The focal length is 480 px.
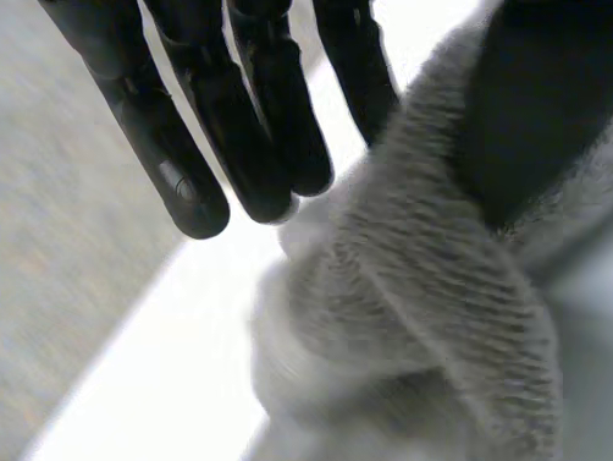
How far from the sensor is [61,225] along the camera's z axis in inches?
25.38

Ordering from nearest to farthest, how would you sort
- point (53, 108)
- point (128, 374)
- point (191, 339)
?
point (191, 339), point (128, 374), point (53, 108)

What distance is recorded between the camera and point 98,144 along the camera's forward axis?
65.1 cm

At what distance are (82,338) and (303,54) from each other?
0.525m

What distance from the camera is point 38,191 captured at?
630mm

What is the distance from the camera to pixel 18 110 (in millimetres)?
610

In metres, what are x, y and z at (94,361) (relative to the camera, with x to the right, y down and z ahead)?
(-0.294, 0.182, 0.680)

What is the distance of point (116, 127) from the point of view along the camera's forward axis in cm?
65.7

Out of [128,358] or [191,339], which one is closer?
[191,339]

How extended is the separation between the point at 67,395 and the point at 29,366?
0.211 ft

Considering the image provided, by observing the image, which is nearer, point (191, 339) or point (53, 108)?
point (191, 339)

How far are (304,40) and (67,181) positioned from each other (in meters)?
0.400

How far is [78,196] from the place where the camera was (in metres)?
0.649

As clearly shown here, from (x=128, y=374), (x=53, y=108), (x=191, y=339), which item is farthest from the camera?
(x=53, y=108)

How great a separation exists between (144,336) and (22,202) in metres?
0.245

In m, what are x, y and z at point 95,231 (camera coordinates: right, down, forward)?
(-0.285, 0.002, 0.662)

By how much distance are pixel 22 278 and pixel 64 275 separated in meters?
0.048

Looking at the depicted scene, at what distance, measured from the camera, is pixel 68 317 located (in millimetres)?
662

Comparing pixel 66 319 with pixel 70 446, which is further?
pixel 66 319

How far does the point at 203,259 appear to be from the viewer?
570 mm

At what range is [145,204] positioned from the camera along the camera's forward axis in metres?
0.684

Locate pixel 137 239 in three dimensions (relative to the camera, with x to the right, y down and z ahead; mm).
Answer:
(-237, 12, 685)

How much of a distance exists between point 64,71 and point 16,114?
7.9 centimetres
